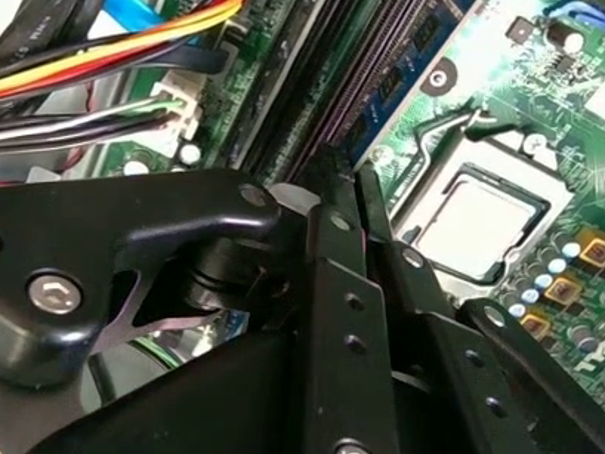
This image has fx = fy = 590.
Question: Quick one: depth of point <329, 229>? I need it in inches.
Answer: approx. 5 in

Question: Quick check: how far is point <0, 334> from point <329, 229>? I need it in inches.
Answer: approx. 3 in

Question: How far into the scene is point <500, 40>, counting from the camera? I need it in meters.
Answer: approx. 0.17 m

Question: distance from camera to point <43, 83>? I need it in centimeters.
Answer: approx. 12 cm

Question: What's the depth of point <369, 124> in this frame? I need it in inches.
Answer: approx. 7 in

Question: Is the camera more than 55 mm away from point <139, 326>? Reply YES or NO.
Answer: YES

